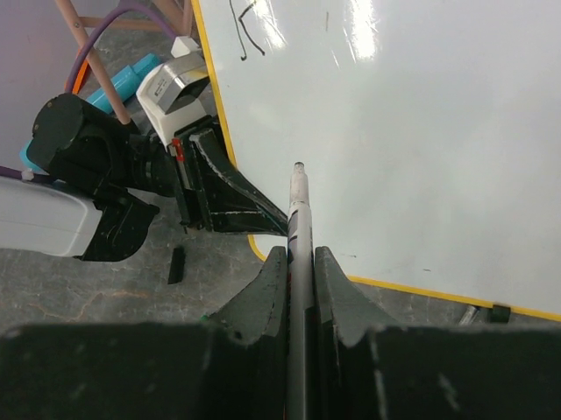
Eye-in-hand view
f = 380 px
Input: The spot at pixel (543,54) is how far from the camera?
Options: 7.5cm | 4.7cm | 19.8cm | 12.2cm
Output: 19.8cm
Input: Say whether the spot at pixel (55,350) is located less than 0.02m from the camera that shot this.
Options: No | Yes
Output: No
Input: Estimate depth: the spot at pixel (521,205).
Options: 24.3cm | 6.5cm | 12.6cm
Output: 24.3cm
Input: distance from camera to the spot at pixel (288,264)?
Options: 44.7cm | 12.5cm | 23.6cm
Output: 12.5cm
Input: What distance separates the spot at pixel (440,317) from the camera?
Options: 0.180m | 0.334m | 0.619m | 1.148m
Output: 0.334m
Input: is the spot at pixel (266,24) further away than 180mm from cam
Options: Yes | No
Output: Yes
